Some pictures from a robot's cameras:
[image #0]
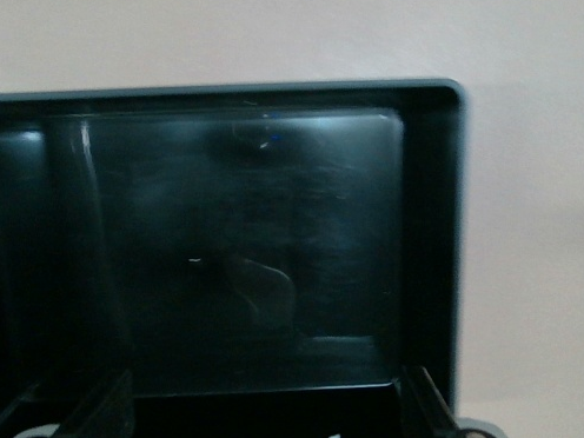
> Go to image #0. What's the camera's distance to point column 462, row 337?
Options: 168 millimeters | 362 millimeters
362 millimeters
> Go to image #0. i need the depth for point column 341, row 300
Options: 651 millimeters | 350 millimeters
350 millimeters
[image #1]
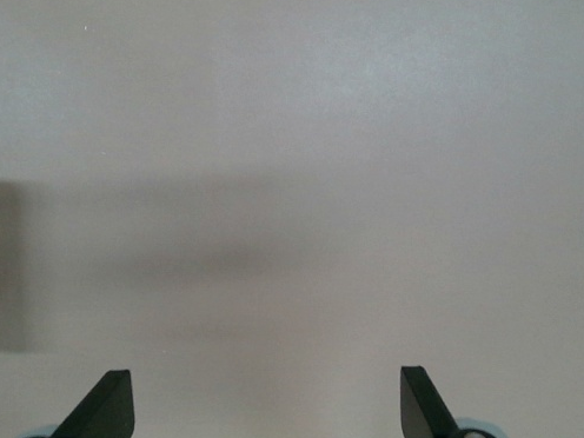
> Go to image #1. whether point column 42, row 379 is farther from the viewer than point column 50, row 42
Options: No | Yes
Yes
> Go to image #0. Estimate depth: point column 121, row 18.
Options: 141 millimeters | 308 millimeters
308 millimeters
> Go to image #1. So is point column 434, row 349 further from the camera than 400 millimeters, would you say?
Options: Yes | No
Yes
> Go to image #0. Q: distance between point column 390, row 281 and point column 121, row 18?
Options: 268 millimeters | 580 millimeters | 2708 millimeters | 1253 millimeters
268 millimeters
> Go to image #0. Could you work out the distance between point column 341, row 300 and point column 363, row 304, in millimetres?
17 millimeters
